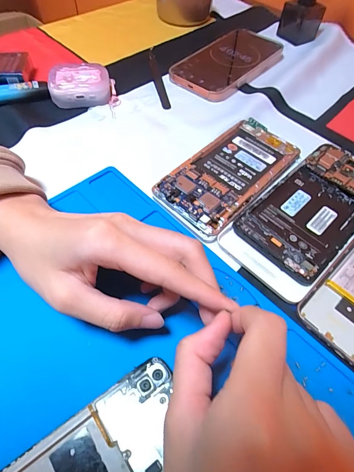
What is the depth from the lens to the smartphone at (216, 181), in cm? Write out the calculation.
Edges: (176, 218), (266, 129)
Actual size across the line of sight ~ 11.6 cm
Apparent size = sqrt((266 - 176)**2 + (218 - 129)**2) = 127 px
Focal length ~ 300 px
Depth = focal length * actual size / apparent size = 300 * 11.6 / 127 = 27.4 cm
